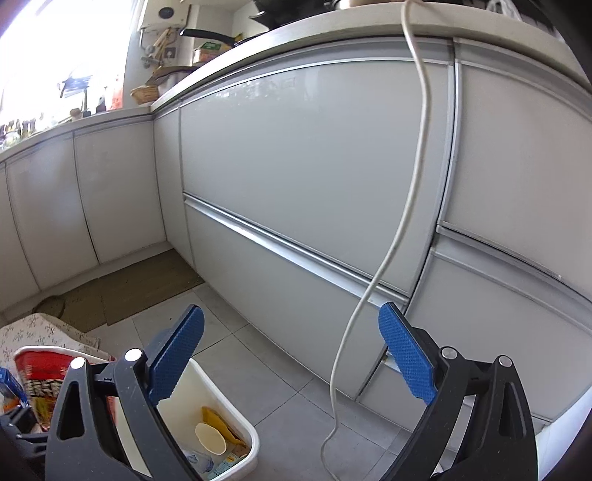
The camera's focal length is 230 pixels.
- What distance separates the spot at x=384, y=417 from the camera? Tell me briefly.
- 36.3cm from the camera.
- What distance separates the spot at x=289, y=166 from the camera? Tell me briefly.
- 34.6cm from the camera.
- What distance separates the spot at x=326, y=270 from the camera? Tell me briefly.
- 36.2cm from the camera.
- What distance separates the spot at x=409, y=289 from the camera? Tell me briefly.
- 26.4cm from the camera.
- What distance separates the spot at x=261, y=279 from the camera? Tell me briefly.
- 50.7cm from the camera.
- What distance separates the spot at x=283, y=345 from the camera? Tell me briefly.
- 54.8cm from the camera.
